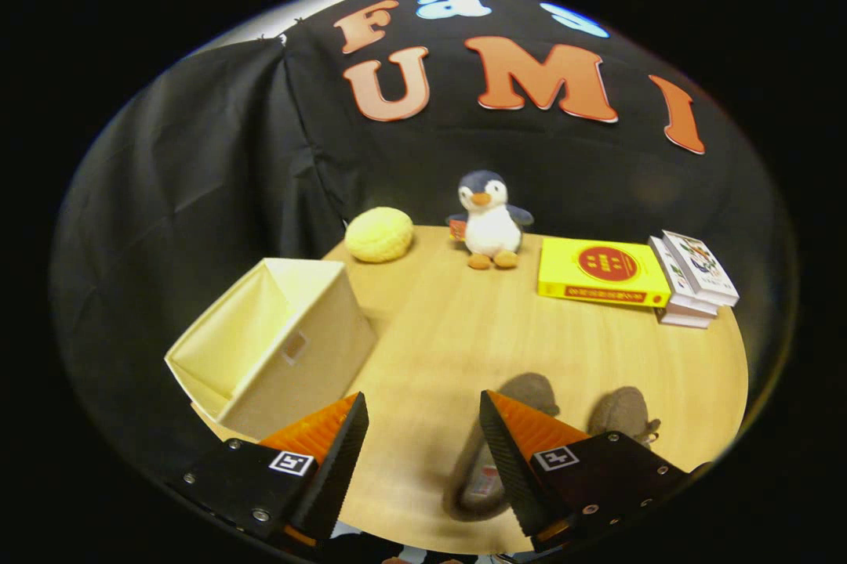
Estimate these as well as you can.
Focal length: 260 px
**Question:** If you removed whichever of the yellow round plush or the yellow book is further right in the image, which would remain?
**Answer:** the yellow round plush

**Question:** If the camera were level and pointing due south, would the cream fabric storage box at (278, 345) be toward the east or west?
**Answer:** east

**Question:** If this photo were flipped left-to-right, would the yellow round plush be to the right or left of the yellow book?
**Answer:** right

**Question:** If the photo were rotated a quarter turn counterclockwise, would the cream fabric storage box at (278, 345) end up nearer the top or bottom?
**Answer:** bottom

